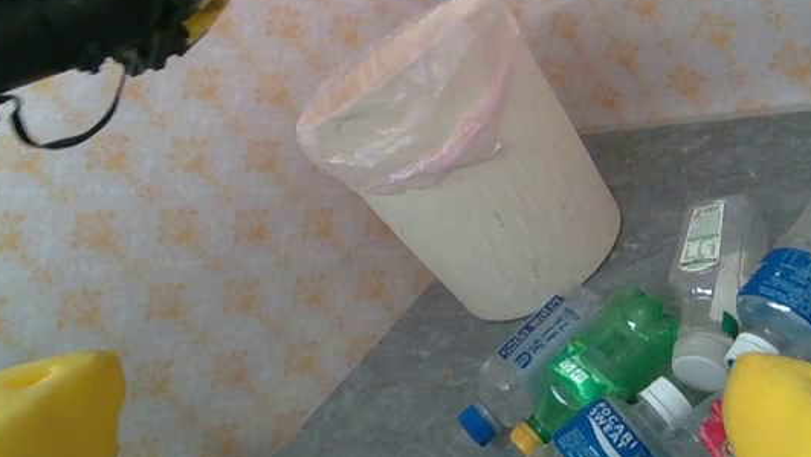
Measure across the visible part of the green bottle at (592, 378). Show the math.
Real size ≈ 15.4 cm
Opposite edges: (521, 450), (663, 308)
Size in the image = √((663 − 521)² + (450 − 308)²) = 201 px
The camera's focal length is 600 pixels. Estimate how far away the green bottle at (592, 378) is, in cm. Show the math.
Depth = focal length × real size ÷ size in the image = 600 × 15.4 ÷ 201 = 46.0 cm
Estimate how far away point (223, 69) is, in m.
0.794
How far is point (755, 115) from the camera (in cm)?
68.1
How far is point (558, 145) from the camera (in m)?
0.604
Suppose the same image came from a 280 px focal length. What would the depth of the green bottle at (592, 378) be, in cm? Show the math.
Depth = focal length × real size ÷ size in the image = 280 × 15.4 ÷ 201 = 21.5 cm
